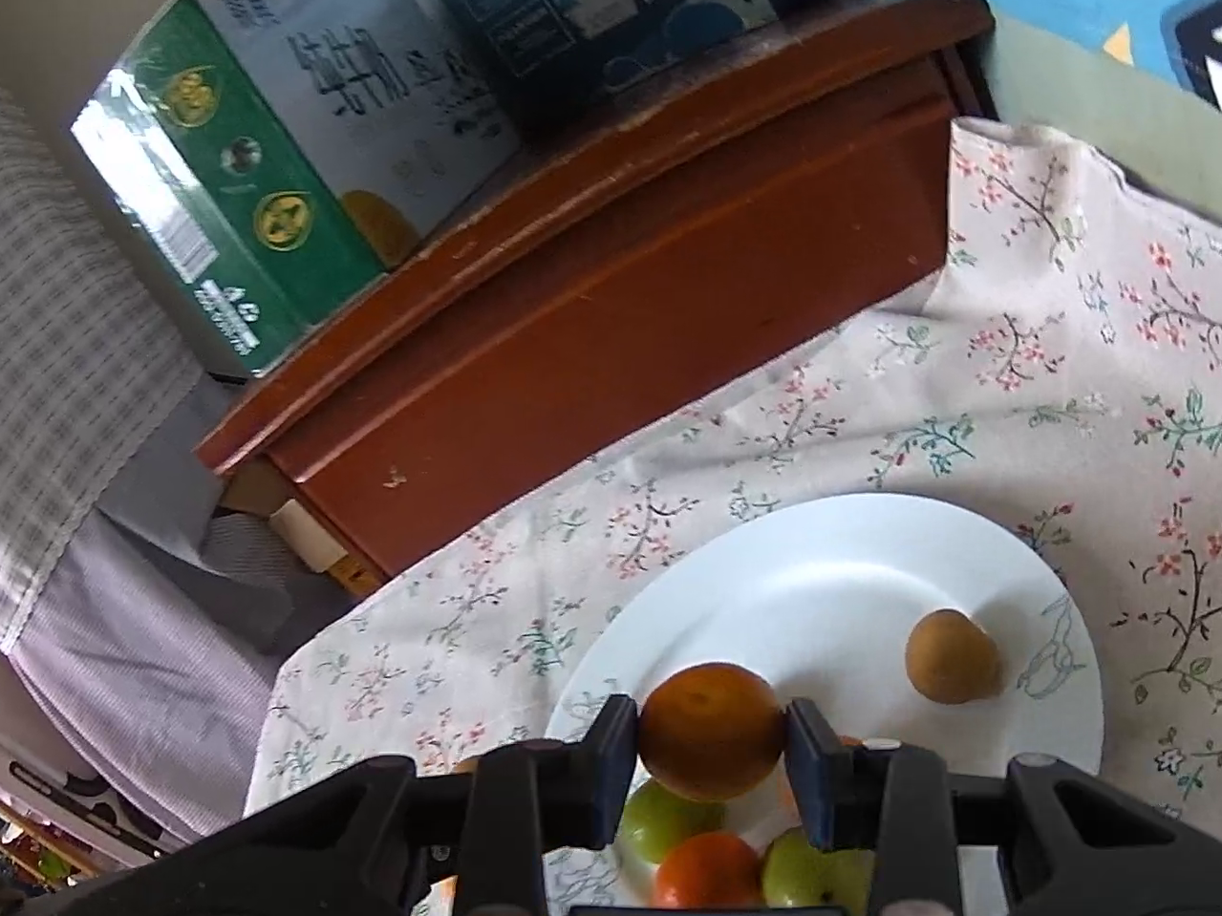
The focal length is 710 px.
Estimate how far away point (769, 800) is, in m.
0.223
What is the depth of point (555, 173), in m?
0.282
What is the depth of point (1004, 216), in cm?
28.1
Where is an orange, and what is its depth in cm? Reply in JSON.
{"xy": [712, 731], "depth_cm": 13.4}
